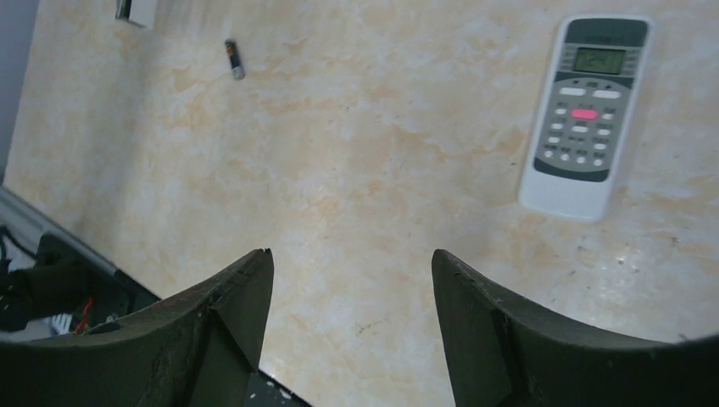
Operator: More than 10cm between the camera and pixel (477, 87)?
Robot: Yep
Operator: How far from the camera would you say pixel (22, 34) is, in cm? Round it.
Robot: 55cm
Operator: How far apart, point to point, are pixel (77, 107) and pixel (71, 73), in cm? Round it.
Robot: 5cm
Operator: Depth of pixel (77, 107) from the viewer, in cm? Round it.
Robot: 48cm
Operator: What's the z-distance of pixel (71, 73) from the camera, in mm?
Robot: 491mm
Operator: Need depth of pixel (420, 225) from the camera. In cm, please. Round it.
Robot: 30cm
